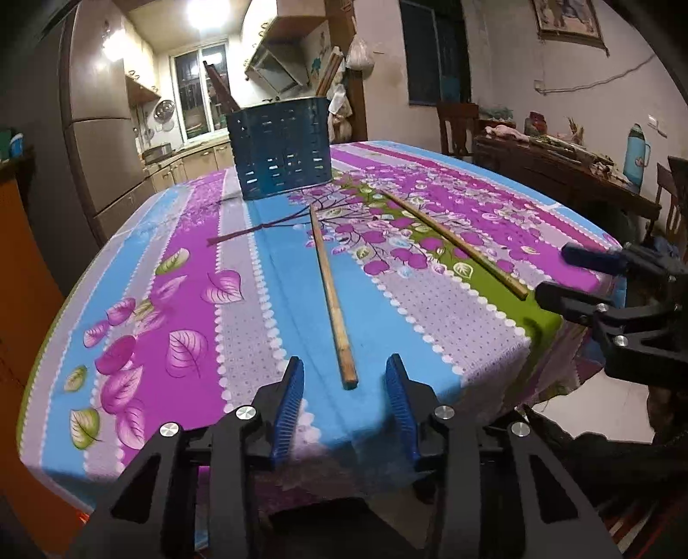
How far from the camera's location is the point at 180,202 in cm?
44.5

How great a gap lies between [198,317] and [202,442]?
130mm

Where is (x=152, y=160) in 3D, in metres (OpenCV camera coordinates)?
(-2.049, -1.425, 2.031)

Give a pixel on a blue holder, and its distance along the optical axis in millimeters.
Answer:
(282, 148), 333 millimeters

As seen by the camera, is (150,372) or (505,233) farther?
(505,233)

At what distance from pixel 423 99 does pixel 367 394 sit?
2.11 meters

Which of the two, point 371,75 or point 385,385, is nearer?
point 385,385

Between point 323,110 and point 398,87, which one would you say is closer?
point 323,110

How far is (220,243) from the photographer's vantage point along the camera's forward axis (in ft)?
0.87

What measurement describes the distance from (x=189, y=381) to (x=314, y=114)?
1.185 ft

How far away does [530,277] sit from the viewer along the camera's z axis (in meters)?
0.18

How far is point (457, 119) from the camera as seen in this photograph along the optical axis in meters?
1.59

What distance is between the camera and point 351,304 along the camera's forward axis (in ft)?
0.57

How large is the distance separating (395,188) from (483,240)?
0.17 m

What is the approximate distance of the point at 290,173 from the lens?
360 mm

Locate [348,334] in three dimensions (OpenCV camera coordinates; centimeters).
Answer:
(0.3, 2.4, 15.3)

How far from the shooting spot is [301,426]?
111 millimetres

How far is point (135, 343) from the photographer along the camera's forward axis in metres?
0.16
